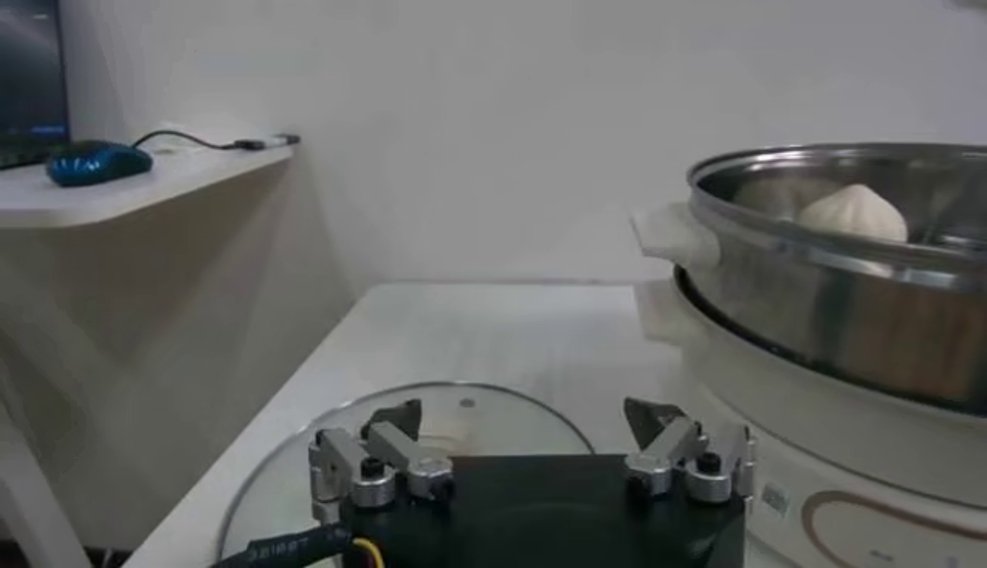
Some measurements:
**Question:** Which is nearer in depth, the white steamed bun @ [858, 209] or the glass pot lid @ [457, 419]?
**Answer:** the white steamed bun

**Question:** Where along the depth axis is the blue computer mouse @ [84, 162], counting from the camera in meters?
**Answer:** 0.470 meters

